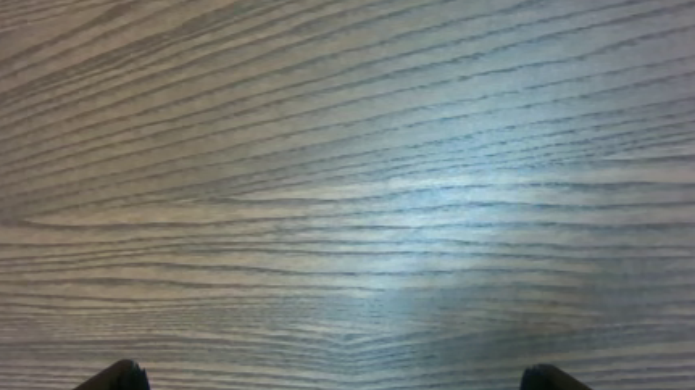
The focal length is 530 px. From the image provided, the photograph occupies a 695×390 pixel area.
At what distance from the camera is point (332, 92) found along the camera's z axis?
0.264 m

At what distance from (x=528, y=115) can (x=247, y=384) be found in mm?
190

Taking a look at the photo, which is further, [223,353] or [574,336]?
[223,353]

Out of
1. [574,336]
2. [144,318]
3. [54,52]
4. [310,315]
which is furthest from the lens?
[54,52]

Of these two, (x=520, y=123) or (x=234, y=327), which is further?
(x=234, y=327)

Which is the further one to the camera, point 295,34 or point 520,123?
point 295,34

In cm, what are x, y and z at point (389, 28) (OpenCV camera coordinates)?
(2.0, -8.2, 25.9)

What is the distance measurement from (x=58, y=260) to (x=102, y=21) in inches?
5.61

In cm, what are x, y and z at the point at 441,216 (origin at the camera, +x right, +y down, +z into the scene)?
(4.4, 1.0, 24.7)

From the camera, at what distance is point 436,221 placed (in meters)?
0.247

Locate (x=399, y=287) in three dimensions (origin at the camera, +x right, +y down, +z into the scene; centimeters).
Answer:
(2.4, 4.4, 24.9)

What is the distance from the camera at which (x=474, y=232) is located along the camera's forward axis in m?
0.242

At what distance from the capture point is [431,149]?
250 mm

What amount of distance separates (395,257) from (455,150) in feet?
0.189

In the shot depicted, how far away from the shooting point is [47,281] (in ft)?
0.985

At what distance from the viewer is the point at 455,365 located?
0.240 meters

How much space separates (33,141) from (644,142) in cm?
32.9

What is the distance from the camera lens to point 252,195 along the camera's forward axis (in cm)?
27.1

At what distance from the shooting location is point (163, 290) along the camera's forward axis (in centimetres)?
28.0

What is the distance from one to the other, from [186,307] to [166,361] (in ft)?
0.104

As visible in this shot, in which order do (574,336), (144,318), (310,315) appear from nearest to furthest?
(574,336) → (310,315) → (144,318)

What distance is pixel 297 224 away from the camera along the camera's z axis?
0.866 ft

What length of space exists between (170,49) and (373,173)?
0.137 m
